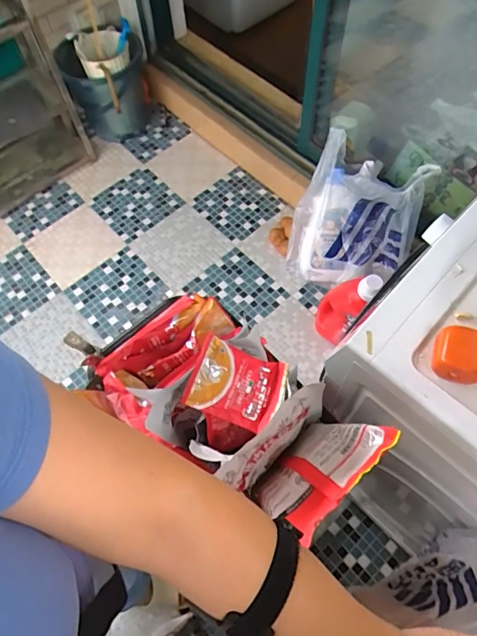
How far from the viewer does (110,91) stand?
5.976 feet

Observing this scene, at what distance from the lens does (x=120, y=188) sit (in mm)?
1904

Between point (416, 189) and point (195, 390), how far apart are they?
1.03m

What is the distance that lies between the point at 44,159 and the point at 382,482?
2.01 metres

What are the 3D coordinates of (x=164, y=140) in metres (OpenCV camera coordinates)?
(-0.329, -0.786, 1.976)

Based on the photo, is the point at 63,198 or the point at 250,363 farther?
the point at 63,198

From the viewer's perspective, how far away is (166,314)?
76.2cm

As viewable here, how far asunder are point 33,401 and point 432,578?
2.122 feet

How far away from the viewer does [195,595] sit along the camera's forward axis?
31.3 cm

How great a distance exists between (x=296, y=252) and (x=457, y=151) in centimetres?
55.7

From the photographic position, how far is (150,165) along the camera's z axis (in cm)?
194.6

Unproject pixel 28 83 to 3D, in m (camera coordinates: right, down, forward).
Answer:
(-0.853, -0.954, 1.811)

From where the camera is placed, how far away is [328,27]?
130.4 cm

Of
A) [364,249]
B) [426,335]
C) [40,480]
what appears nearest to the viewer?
[40,480]

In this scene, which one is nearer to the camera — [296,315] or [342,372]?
[342,372]

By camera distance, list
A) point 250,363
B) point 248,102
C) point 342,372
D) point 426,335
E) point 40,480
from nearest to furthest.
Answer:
point 40,480, point 250,363, point 426,335, point 342,372, point 248,102

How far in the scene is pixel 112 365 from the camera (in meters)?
0.72

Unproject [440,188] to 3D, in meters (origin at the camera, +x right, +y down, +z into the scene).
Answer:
(0.626, -0.400, 1.380)

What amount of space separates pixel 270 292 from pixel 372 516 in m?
0.79

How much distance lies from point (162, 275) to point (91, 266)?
11.40 inches

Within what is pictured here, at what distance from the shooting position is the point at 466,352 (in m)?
0.54

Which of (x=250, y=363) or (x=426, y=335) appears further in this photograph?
(x=426, y=335)

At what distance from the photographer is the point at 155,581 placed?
1111 mm
